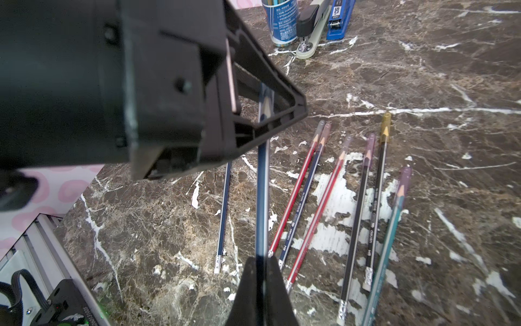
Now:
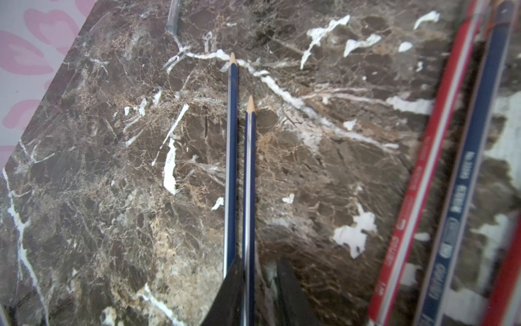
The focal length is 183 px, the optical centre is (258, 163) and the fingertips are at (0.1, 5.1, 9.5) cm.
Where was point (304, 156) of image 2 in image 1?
[256, 192]
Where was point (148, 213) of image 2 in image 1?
[182, 218]
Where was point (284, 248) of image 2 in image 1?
[243, 229]
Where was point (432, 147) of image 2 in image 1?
[296, 191]
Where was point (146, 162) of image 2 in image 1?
[183, 193]
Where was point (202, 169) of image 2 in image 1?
[211, 197]
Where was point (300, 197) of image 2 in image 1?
[252, 208]
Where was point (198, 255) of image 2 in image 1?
[206, 235]
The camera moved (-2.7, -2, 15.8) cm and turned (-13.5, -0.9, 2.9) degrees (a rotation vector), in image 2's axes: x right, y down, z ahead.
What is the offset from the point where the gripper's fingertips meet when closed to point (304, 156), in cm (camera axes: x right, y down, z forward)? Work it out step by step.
Match in image 1: (256, 192)
Lens distortion: small
With the camera's turn undone = (256, 192) rotated by (13.5, 0.9, -2.9) degrees = (259, 149)
Shift in x = 259 − 304 = -45 px
Pixels from centre = 259 − 258 = 1 px
Depth = (focal length × move right − pixels from centre × move ahead) ÷ shift = (183 × (-2.7) − 1 × 15.8) ÷ (-45) = (-494.1 − 15.8) ÷ (-45) = -509.9 ÷ (-45) = 11.3 cm
Right of the camera = (x − centre x) × depth ÷ focal length = (304 − 258) × 11.3 ÷ 183 = 2.8 cm
Down from the camera = (y − centre y) × depth ÷ focal length = (156 − 163) × 11.3 ÷ 183 = -0.4 cm
Offset = (right, down, depth) − fingertips = (2.8, -0.4, 11.3) − (0.1, 5.1, 9.5) = (2.7, -5.5, 1.8) cm
Would the fingertips close on that exact spot? no
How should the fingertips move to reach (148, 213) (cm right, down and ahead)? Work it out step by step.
Match in image 1: (182, 218)
Lens distortion: small
With the camera's turn undone = (182, 218) rotated by (13.5, 0.9, -2.9) degrees = (190, 177)
Shift in x = 190 − 148 = 42 px
Pixels from centre = 190 − 258 = -68 px
Depth = (focal length × move right − pixels from centre × move ahead) ÷ shift = (183 × (-2.7) − (-68) × 15.8) ÷ 42 = (-494.1 − (-1074.4)) ÷ 42 = 580.3 ÷ 42 = 13.8 cm
Right of the camera ≈ -8.3 cm
Down from the camera ≈ 3.5 cm
Offset = (right, down, depth) − fingertips = (-8.3, 3.5, 13.8) − (0.1, 5.1, 9.5) = (-8.4, -1.6, 4.3) cm
Would the fingertips close on that exact spot? no
